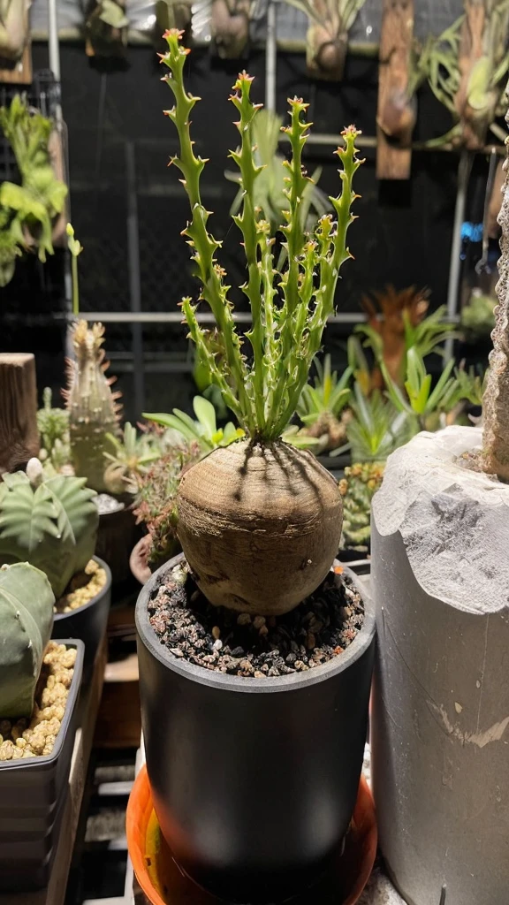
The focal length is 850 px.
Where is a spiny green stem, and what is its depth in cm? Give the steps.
Location: (266, 288)
Edge pixels: (241, 74), (277, 437)
Span in the image = √((277 - 241)² + (437 - 74)²) = 365 px
Real span ≈ 17.0 cm
Depth = focal length × real span / span in the image = 850 × 17.0 / 365 = 39.6 cm
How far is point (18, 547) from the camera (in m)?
0.544
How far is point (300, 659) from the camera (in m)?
0.406
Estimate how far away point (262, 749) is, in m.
0.385
